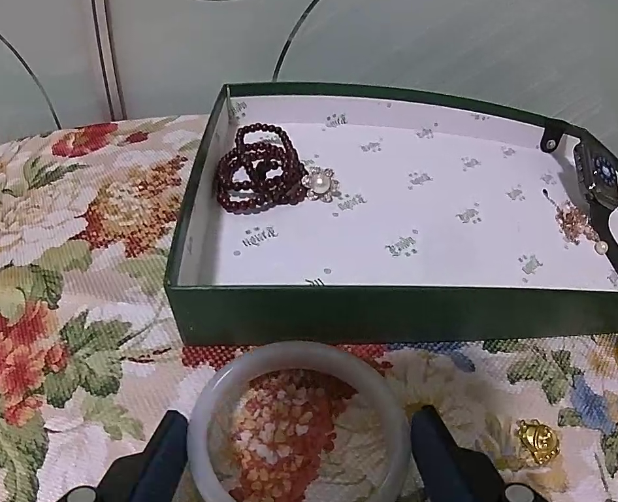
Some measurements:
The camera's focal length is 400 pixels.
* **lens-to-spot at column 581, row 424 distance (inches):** 5.2
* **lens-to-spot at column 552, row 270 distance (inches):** 7.9
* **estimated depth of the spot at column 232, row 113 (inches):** 11.3
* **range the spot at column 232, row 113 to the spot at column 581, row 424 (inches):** 11.5
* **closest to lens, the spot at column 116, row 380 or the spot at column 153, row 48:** spot at column 116, row 380
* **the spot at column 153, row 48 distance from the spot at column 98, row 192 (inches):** 6.7
